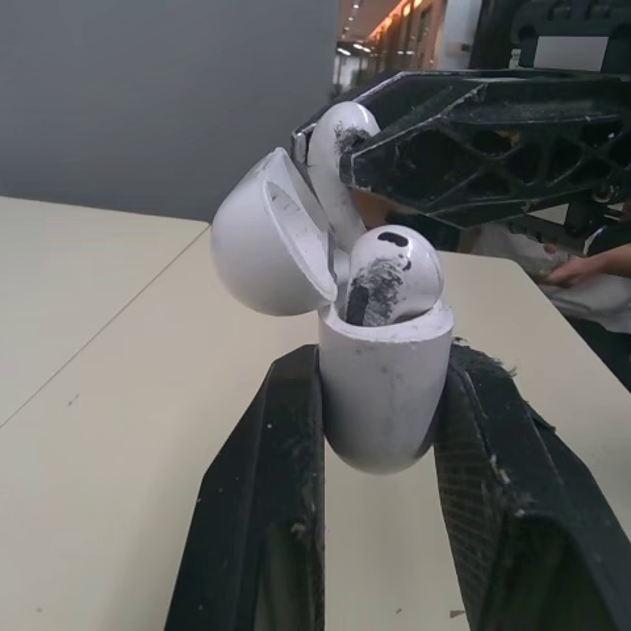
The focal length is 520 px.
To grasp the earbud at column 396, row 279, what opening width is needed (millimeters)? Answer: 14
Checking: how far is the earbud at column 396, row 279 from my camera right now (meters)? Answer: 0.073
